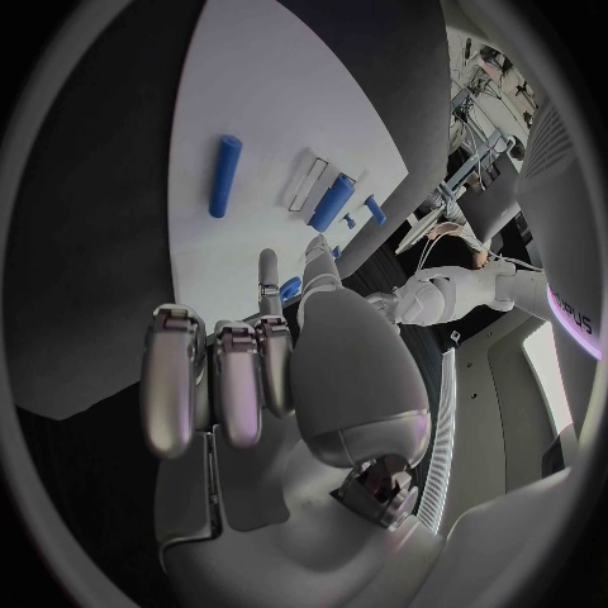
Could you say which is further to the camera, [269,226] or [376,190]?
[376,190]

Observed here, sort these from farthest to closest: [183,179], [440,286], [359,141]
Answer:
[440,286] → [359,141] → [183,179]

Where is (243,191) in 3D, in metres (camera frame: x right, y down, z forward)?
(-0.047, -0.076, 0.129)

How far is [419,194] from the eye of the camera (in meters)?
0.443

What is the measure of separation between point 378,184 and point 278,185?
196 millimetres

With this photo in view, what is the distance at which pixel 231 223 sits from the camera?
147 mm

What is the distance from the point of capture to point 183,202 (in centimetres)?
9.9

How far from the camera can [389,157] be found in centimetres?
19.8

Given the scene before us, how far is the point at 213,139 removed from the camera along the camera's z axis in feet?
0.264

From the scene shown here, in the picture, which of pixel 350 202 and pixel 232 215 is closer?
pixel 232 215

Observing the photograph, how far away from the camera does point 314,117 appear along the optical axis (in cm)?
10.5

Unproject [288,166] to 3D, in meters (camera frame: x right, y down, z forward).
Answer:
(-0.010, -0.097, 0.133)

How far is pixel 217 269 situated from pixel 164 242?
0.074m

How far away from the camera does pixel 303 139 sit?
119 mm

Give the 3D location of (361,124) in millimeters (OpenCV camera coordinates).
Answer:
(63, -145, 130)

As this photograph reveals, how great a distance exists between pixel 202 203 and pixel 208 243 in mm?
42

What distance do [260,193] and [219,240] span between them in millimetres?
55

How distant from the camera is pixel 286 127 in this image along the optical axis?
102 millimetres

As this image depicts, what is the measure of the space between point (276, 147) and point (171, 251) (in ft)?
0.374

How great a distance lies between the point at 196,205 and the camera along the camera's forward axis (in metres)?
0.110

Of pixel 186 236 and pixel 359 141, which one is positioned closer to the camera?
pixel 186 236

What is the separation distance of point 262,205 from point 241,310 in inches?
8.50

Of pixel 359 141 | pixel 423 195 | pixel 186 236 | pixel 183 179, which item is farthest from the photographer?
pixel 423 195
